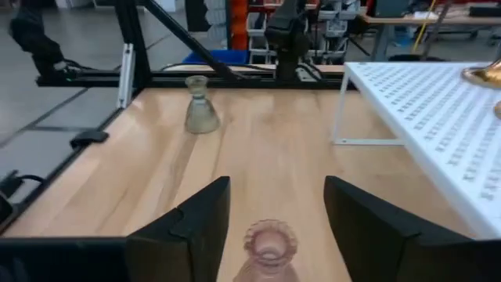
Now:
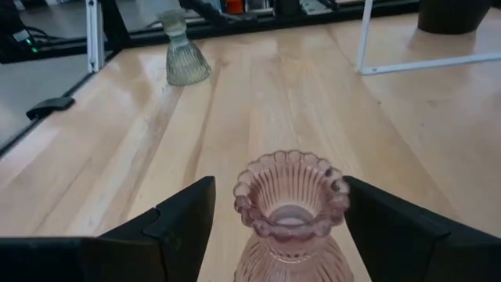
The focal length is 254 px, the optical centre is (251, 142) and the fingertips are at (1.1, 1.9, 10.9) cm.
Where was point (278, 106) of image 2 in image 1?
[269, 164]
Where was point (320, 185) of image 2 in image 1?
[285, 239]
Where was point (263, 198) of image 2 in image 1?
[257, 242]
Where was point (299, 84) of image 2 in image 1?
[287, 147]
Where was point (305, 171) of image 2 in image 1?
[279, 231]
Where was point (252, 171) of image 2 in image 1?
[253, 229]
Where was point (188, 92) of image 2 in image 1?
[201, 141]
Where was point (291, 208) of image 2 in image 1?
[270, 249]
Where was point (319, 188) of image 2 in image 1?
[285, 241]
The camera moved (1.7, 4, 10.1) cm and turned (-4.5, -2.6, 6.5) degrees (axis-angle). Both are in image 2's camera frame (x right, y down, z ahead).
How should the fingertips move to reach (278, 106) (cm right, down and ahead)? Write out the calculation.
In image 1: (269, 164)
Lens distortion: small
With the camera's turn undone = (269, 164) rotated by (4.5, 2.6, -6.5) degrees = (282, 141)
Shift in y = 141 − 106 = 35 px
Pixels from centre = 141 − 142 = -1 px
Depth = (focal length × move down − pixels from centre × move ahead) ÷ shift = (254 × 4 − (-1) × 10.1) ÷ 35 = (1016 − (-10.1)) ÷ 35 = 1026.1 ÷ 35 = 29.3 cm
Right of the camera = (x − centre x) × depth ÷ focal length = (278 − 251) × 29.3 ÷ 254 = 3.1 cm
Down from the camera = (y − centre y) × depth ÷ focal length = (106 − 142) × 29.3 ÷ 254 = -4.2 cm
Offset = (right, down, depth) − fingertips = (3.1, -4.2, 29.3) − (1.1, 1.9, 10.9) = (2.0, -6.1, 18.4) cm
Between the fingers? no
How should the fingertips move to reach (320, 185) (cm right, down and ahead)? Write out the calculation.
In image 1: (285, 239)
Lens distortion: small, but the shift is too small to rely on once the turn is undone
Depth ≈ 9.2 cm
Right of the camera = (x − centre x) × depth ÷ focal length = (320 − 251) × 9.2 ÷ 254 = 2.5 cm
Down from the camera = (y − centre y) × depth ÷ focal length = (185 − 142) × 9.2 ÷ 254 = 1.6 cm
Offset = (right, down, depth) − fingertips = (2.5, 1.6, 9.2) − (1.1, 1.9, 10.9) = (1.4, -0.3, -1.7) cm
Between the fingers? yes
